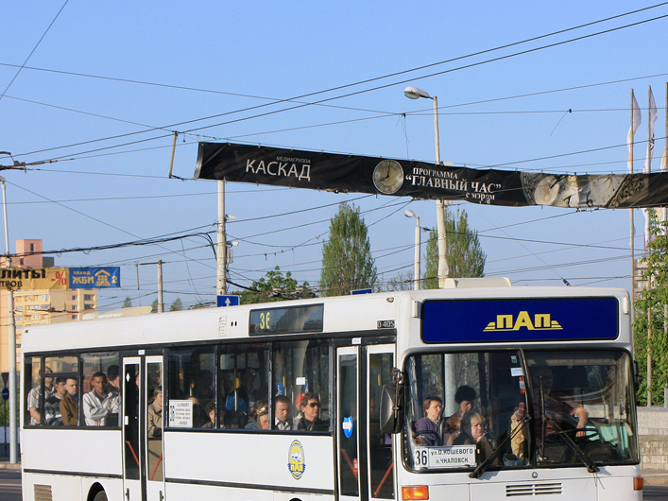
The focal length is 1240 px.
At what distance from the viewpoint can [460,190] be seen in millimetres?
26295

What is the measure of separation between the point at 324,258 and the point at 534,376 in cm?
6474

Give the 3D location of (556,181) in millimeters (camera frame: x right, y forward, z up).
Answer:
(4785, 26705, 1476)

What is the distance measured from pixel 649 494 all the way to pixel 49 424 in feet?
47.3

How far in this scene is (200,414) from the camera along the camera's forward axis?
13078mm

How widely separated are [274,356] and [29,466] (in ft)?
19.4

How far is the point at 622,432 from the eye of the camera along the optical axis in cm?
1056

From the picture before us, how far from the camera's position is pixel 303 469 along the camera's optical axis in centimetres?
1145

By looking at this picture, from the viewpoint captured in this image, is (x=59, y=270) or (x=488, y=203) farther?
(x=59, y=270)

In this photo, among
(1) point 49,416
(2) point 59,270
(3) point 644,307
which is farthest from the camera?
(2) point 59,270

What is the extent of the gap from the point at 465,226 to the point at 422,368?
204 ft

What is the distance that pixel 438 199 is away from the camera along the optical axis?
2684 cm

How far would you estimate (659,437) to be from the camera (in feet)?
115

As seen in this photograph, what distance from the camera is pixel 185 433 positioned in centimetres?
1328

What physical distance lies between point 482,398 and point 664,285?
1993cm

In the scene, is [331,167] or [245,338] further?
[331,167]

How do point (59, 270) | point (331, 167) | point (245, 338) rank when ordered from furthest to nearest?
point (59, 270) > point (331, 167) > point (245, 338)

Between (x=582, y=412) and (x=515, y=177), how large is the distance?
54.3 ft

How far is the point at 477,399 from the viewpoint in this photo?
402 inches

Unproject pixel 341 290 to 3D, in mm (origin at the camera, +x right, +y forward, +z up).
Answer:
(433, 70903, -2299)

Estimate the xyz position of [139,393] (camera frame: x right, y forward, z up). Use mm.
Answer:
(-2228, 14189, -1639)

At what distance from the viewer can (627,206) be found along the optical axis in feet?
87.8

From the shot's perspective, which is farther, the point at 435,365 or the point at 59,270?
the point at 59,270
